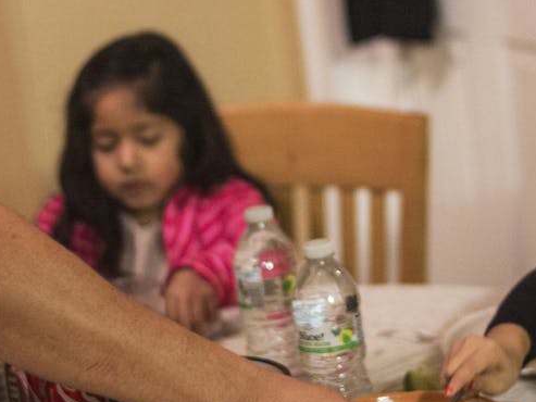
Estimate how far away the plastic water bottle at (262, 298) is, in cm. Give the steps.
Edge pixels: (264, 205), (266, 359)
Real size ≈ 22.3 cm
Apparent size = √((266 - 264)² + (359 - 205)²) = 154 px
Focal length ≈ 1330 px
Distance from the camera = focal length × real size / apparent size = 1330 × 22.3 / 154 = 192.6 cm
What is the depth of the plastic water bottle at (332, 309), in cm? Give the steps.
Edge pixels: (325, 238), (346, 397)
Real size ≈ 20.2 cm
Apparent size = √((346 - 325)² + (397 - 238)²) = 160 px
Distance from the camera = focal length × real size / apparent size = 1330 × 20.2 / 160 = 167.9 cm
